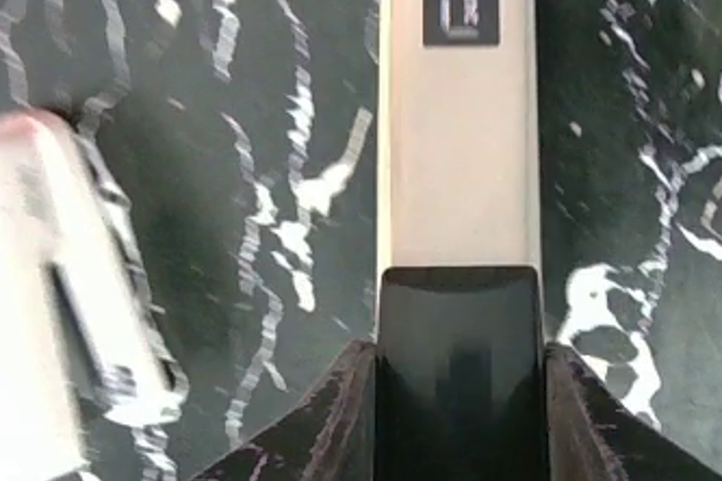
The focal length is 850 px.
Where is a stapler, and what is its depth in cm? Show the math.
Pixel: (456, 57)
Edges: (380, 250), (538, 250)
Size in pixels = 538 - 380 = 158 px
Physical size ≈ 2.5 cm
Distance from the camera = focal length · physical size / size in pixels = 850 · 2.5 / 158 = 13.4 cm
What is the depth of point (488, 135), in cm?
14.0
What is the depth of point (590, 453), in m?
0.095
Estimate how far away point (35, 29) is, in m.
0.253
